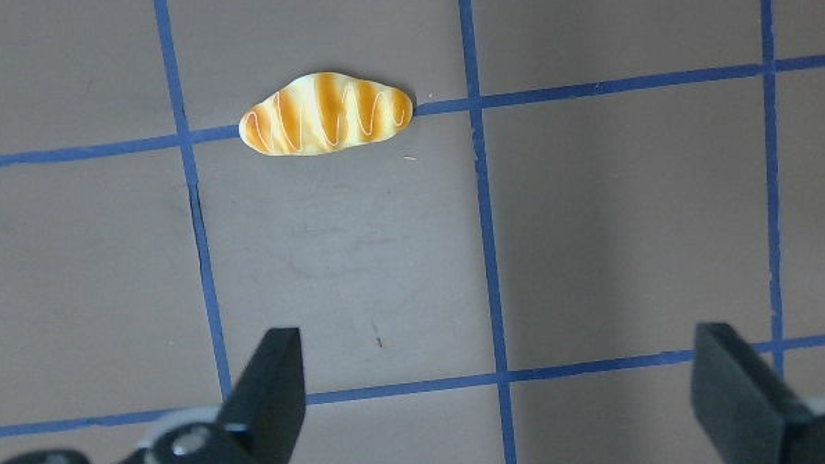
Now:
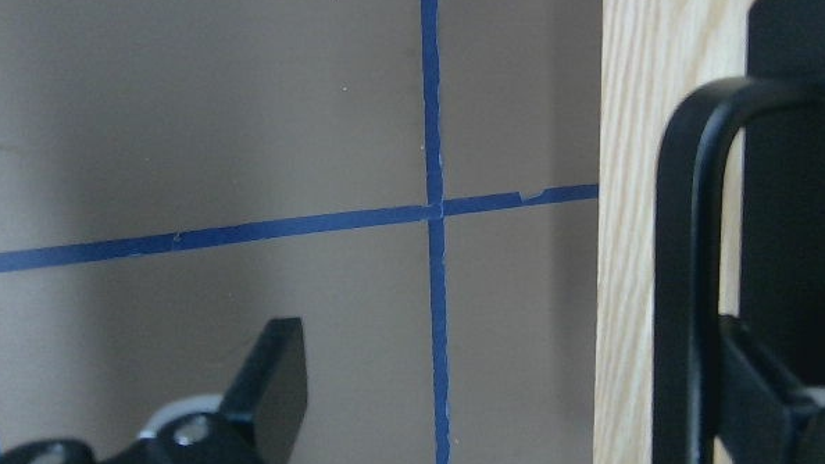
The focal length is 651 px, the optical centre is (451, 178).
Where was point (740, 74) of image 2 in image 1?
out of view
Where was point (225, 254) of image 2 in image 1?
[625, 97]
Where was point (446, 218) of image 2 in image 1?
[777, 74]
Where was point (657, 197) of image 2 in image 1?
out of view
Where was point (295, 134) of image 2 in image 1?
[671, 14]
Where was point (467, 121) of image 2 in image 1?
[792, 0]
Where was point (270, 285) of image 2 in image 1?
[653, 119]
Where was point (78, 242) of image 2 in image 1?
[541, 87]
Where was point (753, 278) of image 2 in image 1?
out of view
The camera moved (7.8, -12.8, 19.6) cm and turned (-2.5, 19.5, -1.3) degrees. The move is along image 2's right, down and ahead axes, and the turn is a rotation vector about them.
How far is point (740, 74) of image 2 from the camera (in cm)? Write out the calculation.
Same point in image 1: out of view, so can't triangulate
Estimated depth ≈ 16.5 cm
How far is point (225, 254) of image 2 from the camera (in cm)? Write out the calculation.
Same point in image 1: (625, 97)
Lens distortion: small
With the camera's turn undone = (625, 97) rotated by (2.5, -19.5, 1.3) degrees = (402, 72)
Disparity in y = 72 - 254 = -182 px
Pixels from centre = 72 - 178 = -106 px
Depth = (focal length × move down - pixels from centre × move ahead) / disparity = (651 × (-12.8) - (-106) × 19.6) / (-182) = (-8332.8 - (-2077.6)) / (-182) = -6255.2 / (-182) = 34.4 cm
